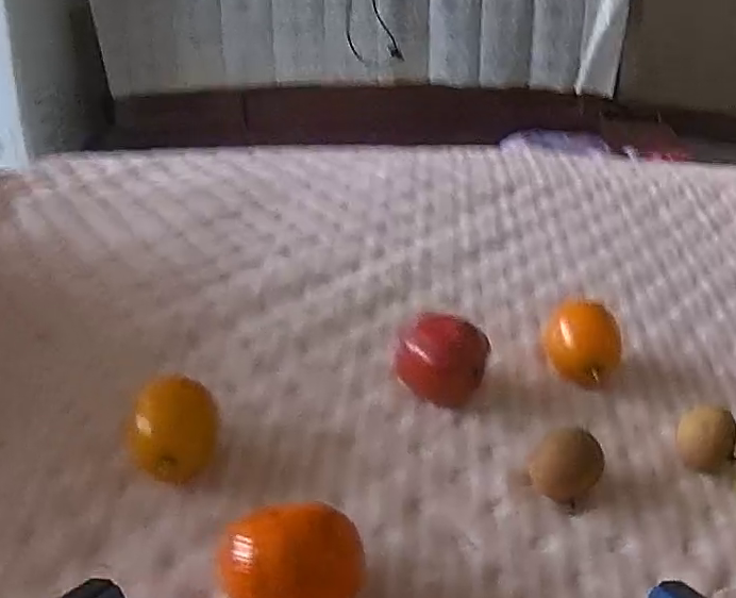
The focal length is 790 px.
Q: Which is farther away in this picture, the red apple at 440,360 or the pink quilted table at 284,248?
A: The pink quilted table.
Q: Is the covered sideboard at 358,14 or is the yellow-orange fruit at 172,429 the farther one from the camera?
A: The covered sideboard.
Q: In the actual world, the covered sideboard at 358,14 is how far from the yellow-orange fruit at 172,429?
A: 62.5 inches.
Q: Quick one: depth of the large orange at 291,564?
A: 7.8 inches.
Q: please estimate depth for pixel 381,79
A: 69.4 inches.
